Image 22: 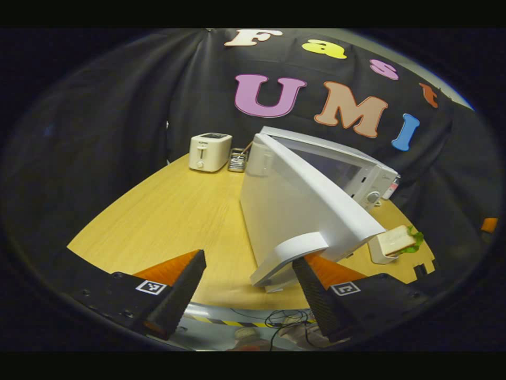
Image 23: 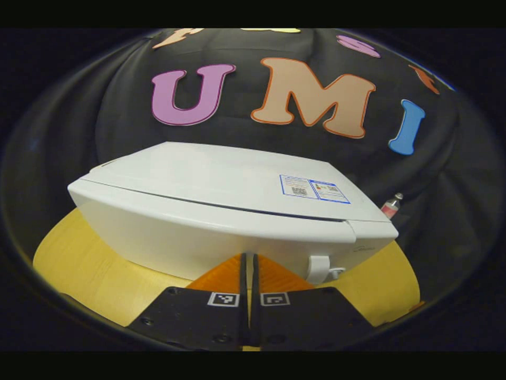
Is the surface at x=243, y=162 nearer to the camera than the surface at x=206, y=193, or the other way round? surface at x=206, y=193
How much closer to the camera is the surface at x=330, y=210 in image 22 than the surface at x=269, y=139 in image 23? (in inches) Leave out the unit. 14.3
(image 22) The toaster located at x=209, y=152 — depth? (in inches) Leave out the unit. 23.5
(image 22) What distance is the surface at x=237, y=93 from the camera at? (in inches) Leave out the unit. 26.2
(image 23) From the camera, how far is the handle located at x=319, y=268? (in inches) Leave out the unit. 5.4
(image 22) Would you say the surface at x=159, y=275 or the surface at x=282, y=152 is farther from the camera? surface at x=282, y=152
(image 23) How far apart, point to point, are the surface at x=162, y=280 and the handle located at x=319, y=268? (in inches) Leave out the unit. 11.3
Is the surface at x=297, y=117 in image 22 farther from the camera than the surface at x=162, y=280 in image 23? yes
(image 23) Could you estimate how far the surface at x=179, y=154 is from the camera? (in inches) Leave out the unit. 10.4
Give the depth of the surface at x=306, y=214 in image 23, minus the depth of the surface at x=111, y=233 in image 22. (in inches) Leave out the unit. -4.7
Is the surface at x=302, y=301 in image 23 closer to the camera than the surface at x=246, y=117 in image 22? yes
